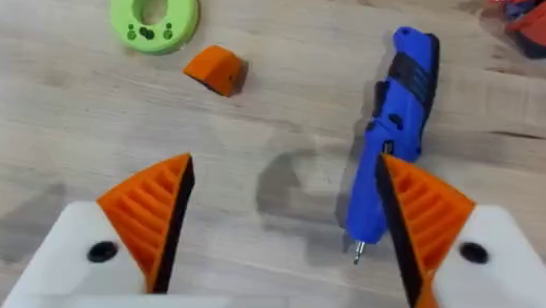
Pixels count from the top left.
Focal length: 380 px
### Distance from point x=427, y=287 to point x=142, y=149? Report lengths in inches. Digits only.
14

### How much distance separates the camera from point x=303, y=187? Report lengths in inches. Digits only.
15

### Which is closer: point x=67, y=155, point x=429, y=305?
point x=429, y=305

